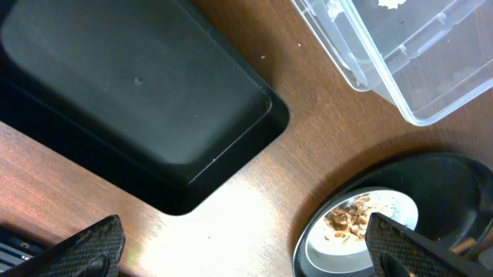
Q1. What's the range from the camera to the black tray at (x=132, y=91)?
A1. 0.255m.

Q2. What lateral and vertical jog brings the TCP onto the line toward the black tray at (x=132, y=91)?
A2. Left 0.117m, up 0.004m.

